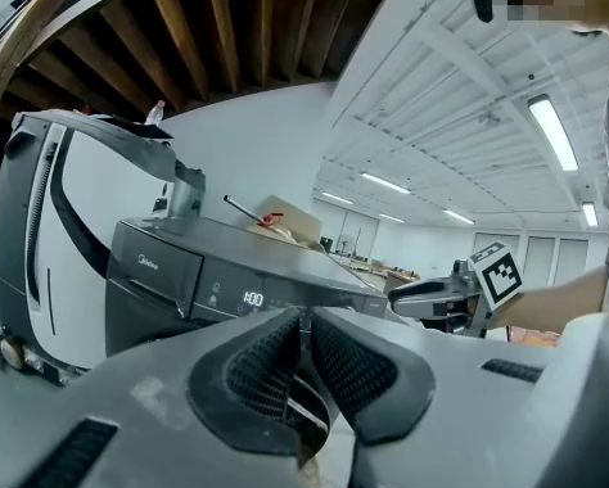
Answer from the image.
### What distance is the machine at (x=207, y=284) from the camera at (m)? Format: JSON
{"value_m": 0.32}

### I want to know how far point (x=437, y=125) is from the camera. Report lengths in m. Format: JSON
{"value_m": 1.87}

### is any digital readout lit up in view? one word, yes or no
yes

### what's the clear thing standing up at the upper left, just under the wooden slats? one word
bottle

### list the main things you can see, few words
Midea washing machine, gripper jaws, black and white machine, tag marker cube, bottle, ceiling lights

